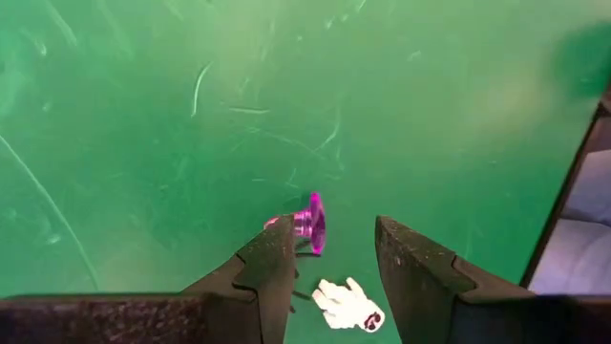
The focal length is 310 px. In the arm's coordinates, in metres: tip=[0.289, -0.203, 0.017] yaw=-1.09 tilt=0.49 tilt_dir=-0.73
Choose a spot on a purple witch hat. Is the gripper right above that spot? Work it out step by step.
Purple witch hat: pixel (310, 225)
Spot straight below the gripper: (322, 220)
Offset right in the picture ≈ -0.005 m
Offset up in the picture ≈ -0.002 m
Picture right, in the arm's axes = (cos(yaw), sin(yaw)) = (cos(-1.09), sin(-1.09)) = (0.462, -0.887)
Picture up, in the arm's axes = (-sin(yaw), cos(yaw)) = (0.887, 0.462)
Move = offset right × picture right + offset up × picture up = -0.005 × (0.462, -0.887) + (-0.002) × (0.887, 0.462) = (-0.004, 0.004) m
Target = tip + move = (0.289, -0.203) + (-0.004, 0.004) = (0.285, -0.199) m
Length of the move = √((-0.004)² + 0.004²) = 0.006 m
Lined up (within 0.02 m)? 0.006 < 0.02, so yes
